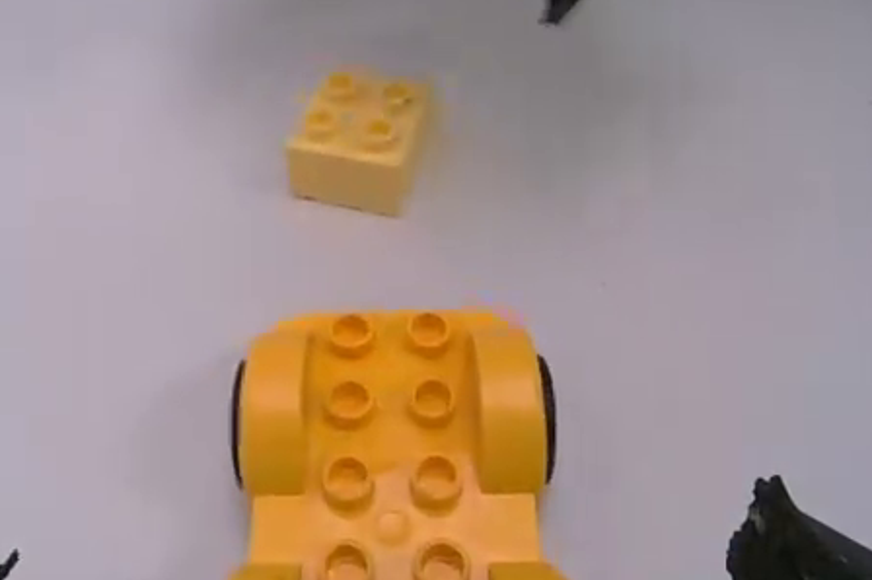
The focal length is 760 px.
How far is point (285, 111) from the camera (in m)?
0.239
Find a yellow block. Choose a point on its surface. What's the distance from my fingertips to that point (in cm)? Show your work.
Where the fingertips would meet: pixel (357, 542), depth ≈ 9.5 cm
Yellow block: pixel (351, 152), depth ≈ 19.8 cm
Ahead = object depth − fingertip depth = 19.8 − 9.5 = 10.3 cm
Right of the fingertips ≈ -0.1 cm
Down from the fingertips ≈ -6.4 cm
Straight-line distance = √(ahead² + right² + down²) = √(10.3² + (-0.1)² + (-6.4)²) = 12.1 cm
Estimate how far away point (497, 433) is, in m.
0.135
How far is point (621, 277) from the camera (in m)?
0.192
